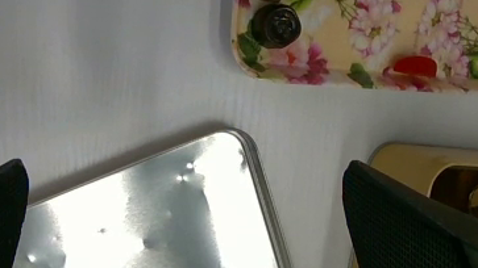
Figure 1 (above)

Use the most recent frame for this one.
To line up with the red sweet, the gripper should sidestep right.
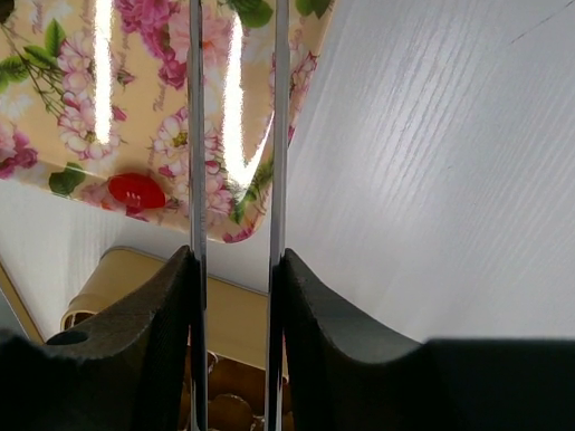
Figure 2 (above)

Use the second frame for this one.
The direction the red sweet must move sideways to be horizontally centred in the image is right.
